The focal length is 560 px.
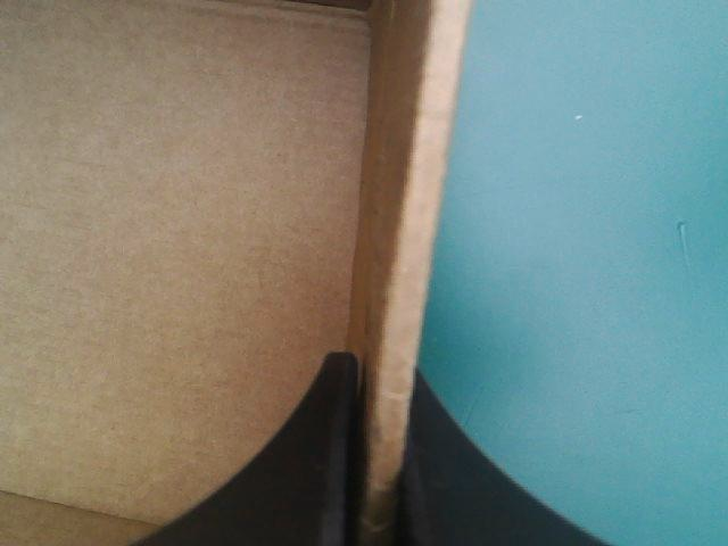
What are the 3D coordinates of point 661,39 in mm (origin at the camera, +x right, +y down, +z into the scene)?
(103, -72, 197)

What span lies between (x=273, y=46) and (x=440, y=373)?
0.124 m

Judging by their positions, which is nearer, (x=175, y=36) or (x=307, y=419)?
(x=307, y=419)

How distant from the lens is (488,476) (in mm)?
76

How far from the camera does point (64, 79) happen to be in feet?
0.593

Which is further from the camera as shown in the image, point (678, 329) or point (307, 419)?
point (678, 329)

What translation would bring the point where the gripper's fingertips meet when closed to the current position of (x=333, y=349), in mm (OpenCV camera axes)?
(-11, 1, 60)

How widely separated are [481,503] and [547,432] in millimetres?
142

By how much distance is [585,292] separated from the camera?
0.197 metres

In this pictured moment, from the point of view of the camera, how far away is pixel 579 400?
0.196 meters

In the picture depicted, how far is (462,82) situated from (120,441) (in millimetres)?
171

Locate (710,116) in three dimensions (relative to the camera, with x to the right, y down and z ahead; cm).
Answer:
(11.9, -4.5, 19.5)

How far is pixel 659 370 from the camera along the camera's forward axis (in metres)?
0.194

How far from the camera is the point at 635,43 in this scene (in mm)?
197

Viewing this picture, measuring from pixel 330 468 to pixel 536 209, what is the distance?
145 millimetres

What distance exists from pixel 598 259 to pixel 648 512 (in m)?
0.087

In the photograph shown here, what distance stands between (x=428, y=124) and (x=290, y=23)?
4.60 inches

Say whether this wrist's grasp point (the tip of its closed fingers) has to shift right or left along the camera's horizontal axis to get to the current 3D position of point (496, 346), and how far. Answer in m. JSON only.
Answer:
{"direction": "right", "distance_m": 0.046}

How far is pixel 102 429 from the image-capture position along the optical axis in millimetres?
190

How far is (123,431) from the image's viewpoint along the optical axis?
7.45 inches

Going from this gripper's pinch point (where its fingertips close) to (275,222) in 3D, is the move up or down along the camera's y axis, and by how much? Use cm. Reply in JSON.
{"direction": "up", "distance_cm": 4.0}

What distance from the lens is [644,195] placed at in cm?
19.6

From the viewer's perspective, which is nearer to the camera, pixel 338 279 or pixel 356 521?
pixel 356 521

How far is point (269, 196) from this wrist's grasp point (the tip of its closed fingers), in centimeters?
8.2

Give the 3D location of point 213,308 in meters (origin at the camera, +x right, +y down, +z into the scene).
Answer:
(-0.049, 0.020, 0.184)
